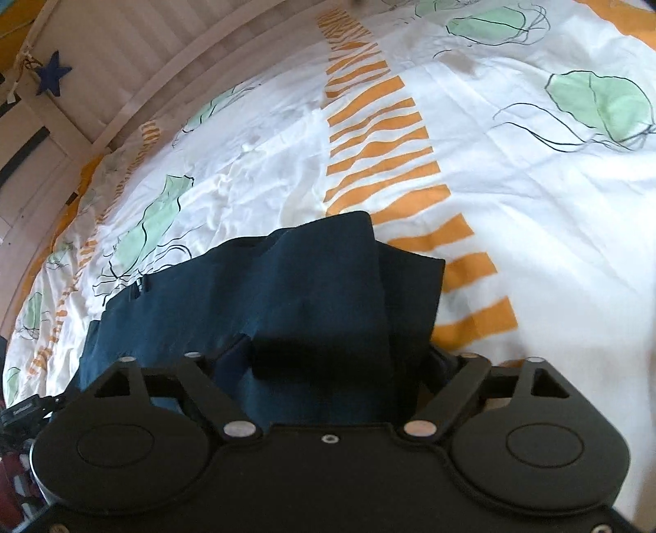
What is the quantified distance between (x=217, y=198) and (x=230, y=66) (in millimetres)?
848

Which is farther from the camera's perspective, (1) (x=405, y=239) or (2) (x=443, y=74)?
(2) (x=443, y=74)

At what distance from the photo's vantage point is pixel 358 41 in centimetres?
47.4

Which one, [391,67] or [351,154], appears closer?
[351,154]

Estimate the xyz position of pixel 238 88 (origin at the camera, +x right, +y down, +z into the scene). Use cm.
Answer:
(-24.4, -47.3, 66.5)

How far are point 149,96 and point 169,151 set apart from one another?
1.764 feet

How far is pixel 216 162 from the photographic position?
443 millimetres

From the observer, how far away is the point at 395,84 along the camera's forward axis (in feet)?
0.892

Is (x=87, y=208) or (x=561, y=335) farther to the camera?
(x=87, y=208)

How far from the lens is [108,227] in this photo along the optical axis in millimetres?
643

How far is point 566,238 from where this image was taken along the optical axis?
0.379 feet

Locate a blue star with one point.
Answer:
(53, 78)

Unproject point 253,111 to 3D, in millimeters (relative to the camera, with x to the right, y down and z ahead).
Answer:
(-145, -291, 492)

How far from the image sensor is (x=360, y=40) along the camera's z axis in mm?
475

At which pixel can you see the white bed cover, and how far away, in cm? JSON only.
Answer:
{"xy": [533, 205], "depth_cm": 13.5}

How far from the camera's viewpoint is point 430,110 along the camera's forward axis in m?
0.233

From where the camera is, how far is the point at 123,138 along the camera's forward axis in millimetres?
1100

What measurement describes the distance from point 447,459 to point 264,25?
4.008ft

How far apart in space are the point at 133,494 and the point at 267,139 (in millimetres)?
407
